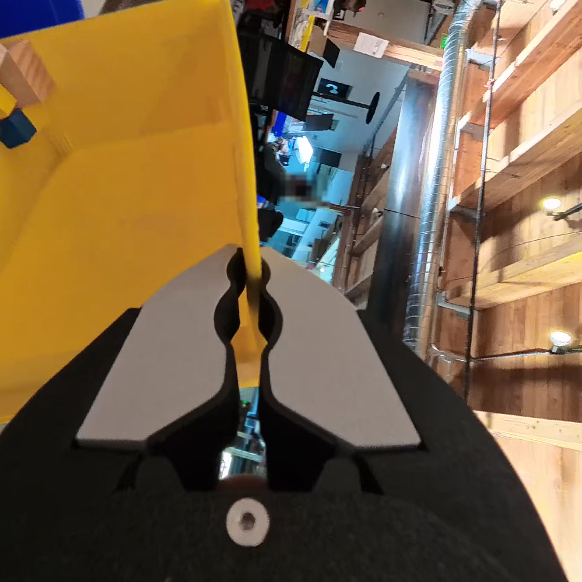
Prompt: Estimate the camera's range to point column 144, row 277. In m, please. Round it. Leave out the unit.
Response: 0.22

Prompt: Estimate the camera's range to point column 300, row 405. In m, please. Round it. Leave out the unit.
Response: 0.07

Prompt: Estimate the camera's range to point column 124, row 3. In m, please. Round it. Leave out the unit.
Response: 1.61

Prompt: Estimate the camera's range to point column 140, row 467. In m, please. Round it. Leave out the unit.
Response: 0.06

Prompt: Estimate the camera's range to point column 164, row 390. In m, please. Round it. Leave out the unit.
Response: 0.07

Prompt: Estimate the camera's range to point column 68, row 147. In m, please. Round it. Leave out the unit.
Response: 0.31

